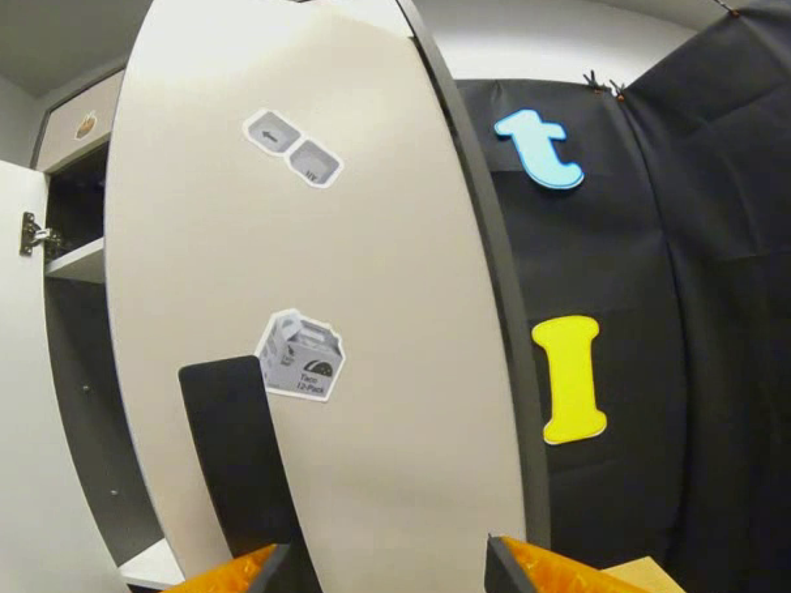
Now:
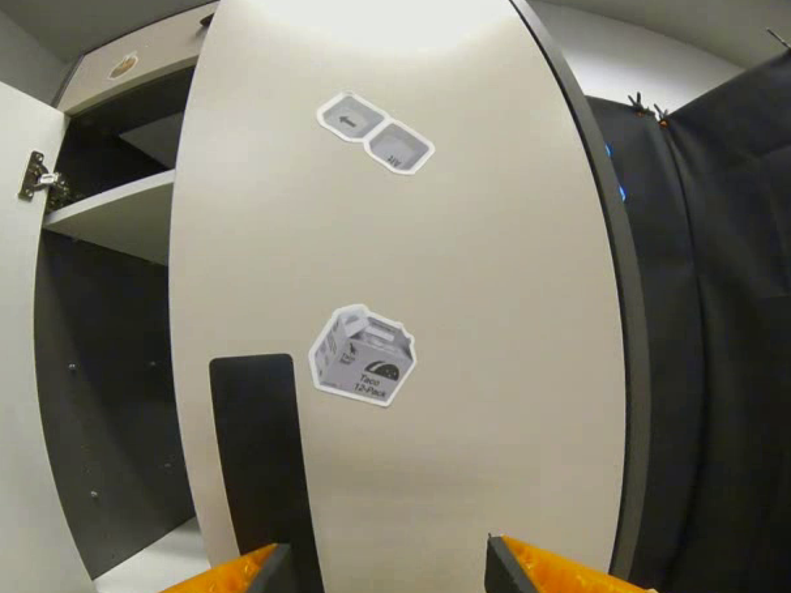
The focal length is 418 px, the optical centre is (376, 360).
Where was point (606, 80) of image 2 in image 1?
[561, 60]
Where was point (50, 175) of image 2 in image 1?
[43, 231]
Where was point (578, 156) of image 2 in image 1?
[458, 170]
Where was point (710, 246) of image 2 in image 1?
[676, 214]
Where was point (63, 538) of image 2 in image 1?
[91, 531]
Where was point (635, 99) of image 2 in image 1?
[589, 77]
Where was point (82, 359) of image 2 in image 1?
[93, 380]
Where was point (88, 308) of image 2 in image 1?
[92, 337]
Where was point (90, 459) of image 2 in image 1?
[109, 462]
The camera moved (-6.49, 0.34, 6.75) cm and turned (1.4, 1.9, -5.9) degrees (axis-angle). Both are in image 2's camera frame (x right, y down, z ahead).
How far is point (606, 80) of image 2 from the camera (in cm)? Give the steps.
Match in image 1: (561, 60)
Lens distortion: too large to triangulate
Depth ≈ 85.0 cm
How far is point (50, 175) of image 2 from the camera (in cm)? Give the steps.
Match in image 1: (43, 231)
Lens distortion: too large to triangulate
Depth ≈ 27.4 cm
